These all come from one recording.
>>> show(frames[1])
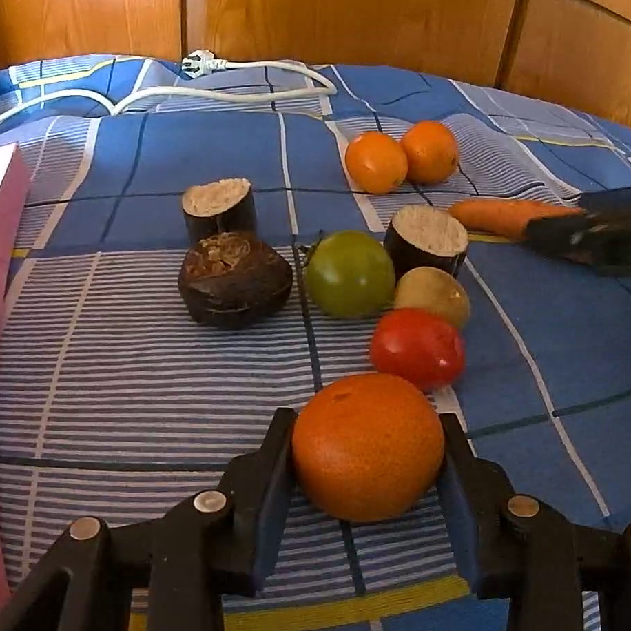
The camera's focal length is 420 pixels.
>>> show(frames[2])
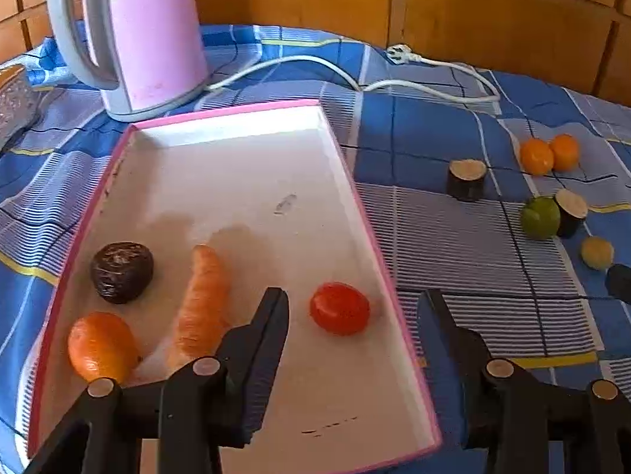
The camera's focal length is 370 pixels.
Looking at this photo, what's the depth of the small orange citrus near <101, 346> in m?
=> 0.132 m
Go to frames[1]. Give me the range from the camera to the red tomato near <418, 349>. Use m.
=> 0.130 m
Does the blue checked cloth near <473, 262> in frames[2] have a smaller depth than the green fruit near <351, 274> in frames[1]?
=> no
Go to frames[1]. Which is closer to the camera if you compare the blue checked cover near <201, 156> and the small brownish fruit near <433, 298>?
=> the small brownish fruit
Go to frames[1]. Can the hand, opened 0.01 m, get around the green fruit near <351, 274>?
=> no
